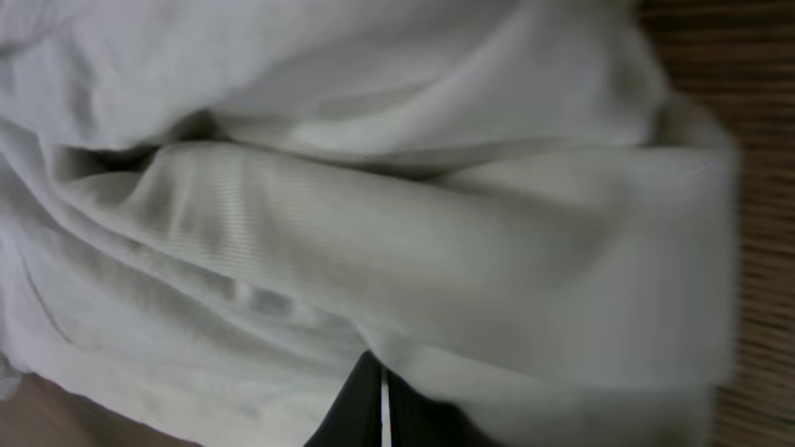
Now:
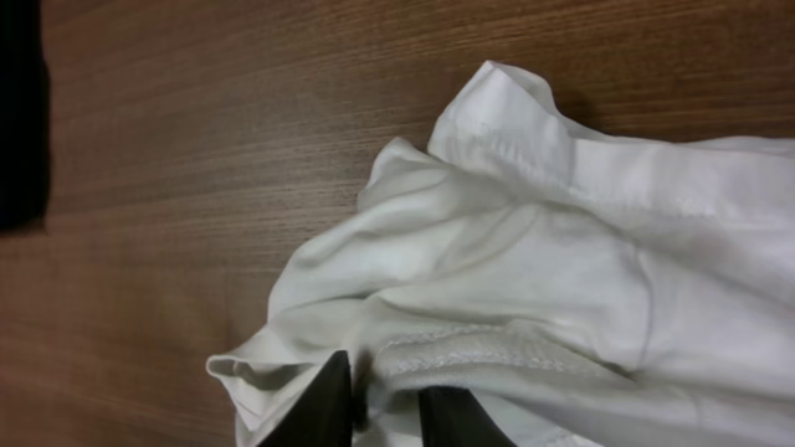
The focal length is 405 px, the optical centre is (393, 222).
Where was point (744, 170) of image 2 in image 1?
out of view
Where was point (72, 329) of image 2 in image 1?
out of view
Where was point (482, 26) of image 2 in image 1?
out of view
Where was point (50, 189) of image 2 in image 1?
out of view
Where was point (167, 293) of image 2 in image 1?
out of view
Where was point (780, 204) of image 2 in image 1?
out of view
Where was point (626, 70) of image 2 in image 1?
out of view
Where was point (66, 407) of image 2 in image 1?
out of view
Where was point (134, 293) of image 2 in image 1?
out of view
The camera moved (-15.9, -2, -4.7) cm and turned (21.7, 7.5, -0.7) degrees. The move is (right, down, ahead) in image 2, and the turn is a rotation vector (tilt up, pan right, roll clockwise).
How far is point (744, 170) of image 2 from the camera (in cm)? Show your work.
Match in image 1: out of view, so can't triangulate
Estimated depth ~ 12.3 cm
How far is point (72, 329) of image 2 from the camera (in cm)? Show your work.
Match in image 1: out of view, so can't triangulate
Estimated depth ~ 28.1 cm
